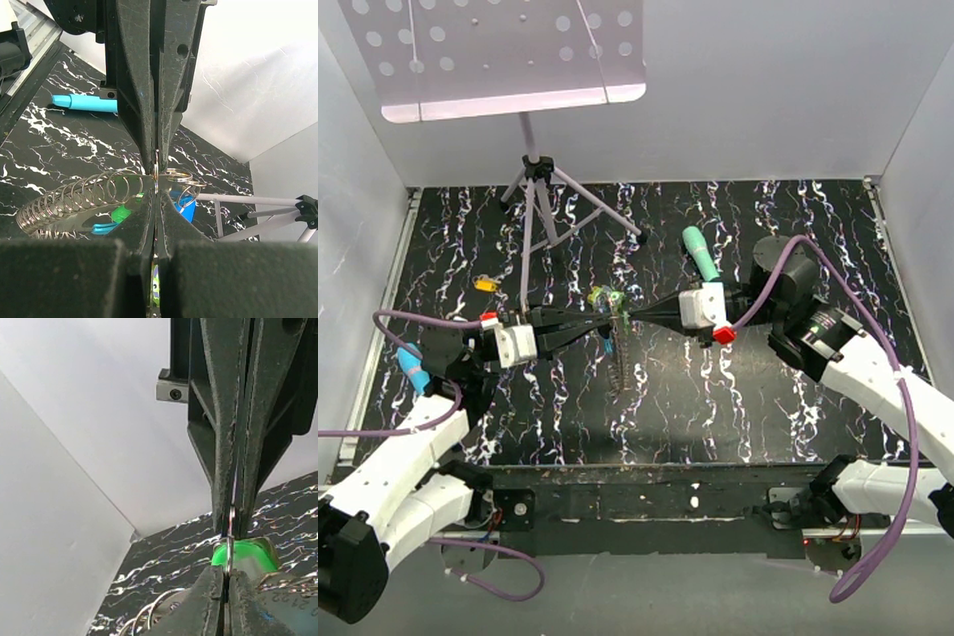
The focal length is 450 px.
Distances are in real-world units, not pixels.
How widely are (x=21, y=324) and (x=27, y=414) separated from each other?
0.555ft

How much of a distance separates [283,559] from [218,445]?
20.60 inches

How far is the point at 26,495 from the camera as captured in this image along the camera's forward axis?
0.872 m

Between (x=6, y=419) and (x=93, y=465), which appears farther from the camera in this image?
(x=93, y=465)

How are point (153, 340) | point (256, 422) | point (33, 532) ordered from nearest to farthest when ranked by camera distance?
point (256, 422) < point (153, 340) < point (33, 532)

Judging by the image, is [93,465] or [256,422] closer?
[256,422]

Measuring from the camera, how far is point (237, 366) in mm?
170

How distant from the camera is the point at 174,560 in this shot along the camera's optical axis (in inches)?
33.65

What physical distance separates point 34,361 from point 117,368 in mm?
160

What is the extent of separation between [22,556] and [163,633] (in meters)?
0.771

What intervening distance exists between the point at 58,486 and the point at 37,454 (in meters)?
0.072

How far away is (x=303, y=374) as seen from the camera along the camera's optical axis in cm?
19.8

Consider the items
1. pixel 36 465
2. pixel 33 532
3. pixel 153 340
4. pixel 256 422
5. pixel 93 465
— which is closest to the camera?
pixel 256 422

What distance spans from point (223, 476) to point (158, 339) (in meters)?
0.648

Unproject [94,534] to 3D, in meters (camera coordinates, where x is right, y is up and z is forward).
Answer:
(-0.132, -0.122, 0.972)

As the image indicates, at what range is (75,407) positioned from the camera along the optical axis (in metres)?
0.920

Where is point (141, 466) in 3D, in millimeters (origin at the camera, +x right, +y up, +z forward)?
(-32, 20, 956)

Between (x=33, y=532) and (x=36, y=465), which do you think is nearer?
(x=33, y=532)

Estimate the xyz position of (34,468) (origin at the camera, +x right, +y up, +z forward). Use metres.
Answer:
(-0.234, 0.012, 0.909)

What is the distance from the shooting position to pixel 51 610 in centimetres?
81.4

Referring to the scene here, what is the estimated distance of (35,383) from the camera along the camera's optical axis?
91.7 cm

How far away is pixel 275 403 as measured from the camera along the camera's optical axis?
0.611 ft

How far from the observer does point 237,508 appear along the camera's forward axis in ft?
0.546
